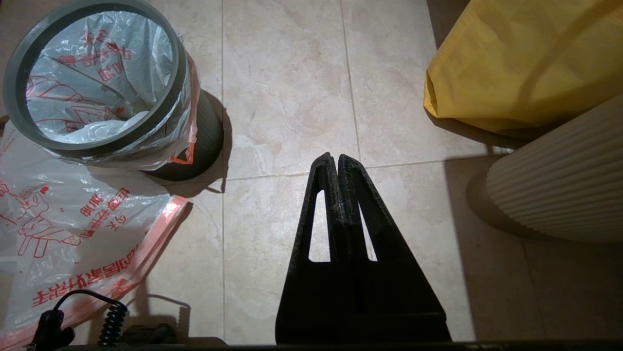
In the depth comparison of the point at (431, 36) and the point at (202, 142), the closer one is the point at (202, 142).
The distance from the camera to the point at (491, 55) comes out to 0.510m.
In terms of distance to the camera, between the point at (547, 215) and the point at (403, 117) the larger belongs to the point at (403, 117).
Measured from the camera, the point at (251, 154) is 0.705m away.
The camera depth at the point at (381, 91) is 0.722m.
The estimated distance from the point at (381, 91) to the point at (403, 117) is 0.079m.
